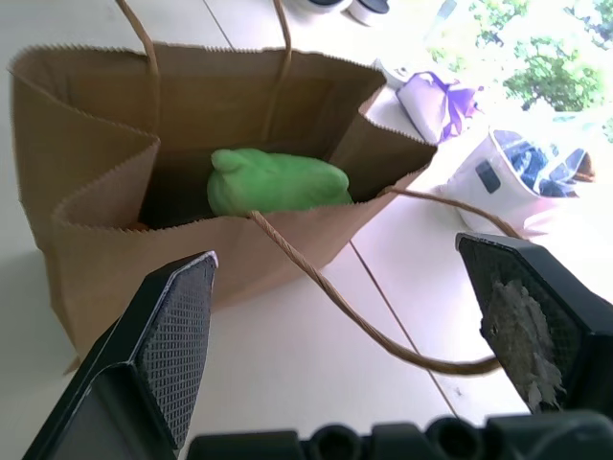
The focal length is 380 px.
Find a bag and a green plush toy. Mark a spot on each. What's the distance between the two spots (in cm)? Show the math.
Bag: pixel (118, 128), depth ≈ 14.3 cm
Green plush toy: pixel (252, 179), depth ≈ 22.8 cm
Gap across the image ≈ 4.1 cm
Depth gap = 22.8 − 14.3 = 8.5 cm
Straight-line distance = √(gap across the image² + depth gap²) = √(4.1² + 8.5²) = 9.4 cm
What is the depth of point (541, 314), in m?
0.069
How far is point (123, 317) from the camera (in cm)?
6.8
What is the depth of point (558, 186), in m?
0.432
